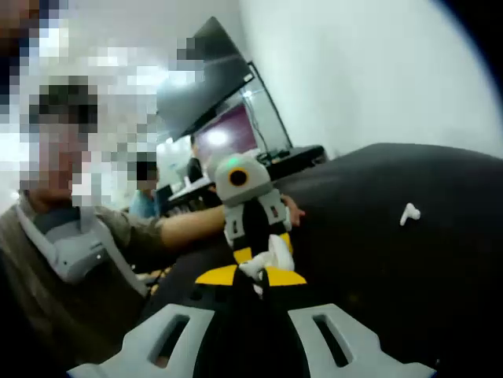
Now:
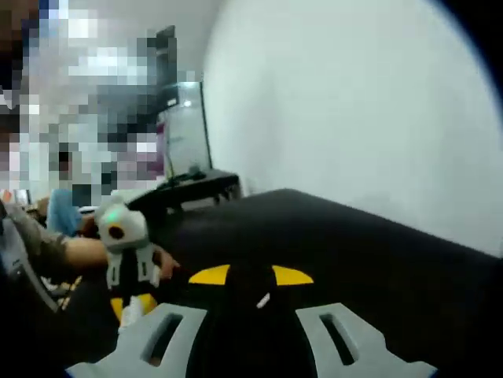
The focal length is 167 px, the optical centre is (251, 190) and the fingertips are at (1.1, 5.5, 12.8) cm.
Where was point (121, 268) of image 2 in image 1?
[244, 218]
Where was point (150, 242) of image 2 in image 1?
[274, 187]
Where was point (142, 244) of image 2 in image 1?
[266, 189]
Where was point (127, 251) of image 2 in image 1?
[248, 202]
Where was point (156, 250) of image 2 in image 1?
[281, 196]
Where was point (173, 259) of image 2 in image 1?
[297, 207]
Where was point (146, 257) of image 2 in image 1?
[274, 200]
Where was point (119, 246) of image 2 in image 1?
[240, 195]
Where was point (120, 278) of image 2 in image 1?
[244, 228]
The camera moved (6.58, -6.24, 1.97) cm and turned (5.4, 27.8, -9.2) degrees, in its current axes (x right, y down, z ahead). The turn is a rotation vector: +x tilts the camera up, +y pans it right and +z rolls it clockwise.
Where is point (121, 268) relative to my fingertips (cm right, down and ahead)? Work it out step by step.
Match in image 1: (244, 218)
Lens distortion: too large to triangulate
Estimated depth ≈ 16.5 cm
Right of the camera ≈ -18.7 cm
Down from the camera ≈ 11.2 cm
Offset = (right, down, depth) - fingertips = (-18.7, 11.2, 16.5) - (1.1, 5.5, 12.8) = (-19.8, 5.7, 3.7) cm
If I closed now, would that point be between the fingertips? no
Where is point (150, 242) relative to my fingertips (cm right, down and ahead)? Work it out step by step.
Match in image 1: (274, 187)
Lens distortion: too large to triangulate
Estimated depth ≈ 22.1 cm
Right of the camera ≈ -16.1 cm
Down from the camera ≈ 8.2 cm
Offset = (right, down, depth) - fingertips = (-16.1, 8.2, 22.1) - (1.1, 5.5, 12.8) = (-17.2, 2.7, 9.3) cm
If I closed now, would that point be between the fingertips? no
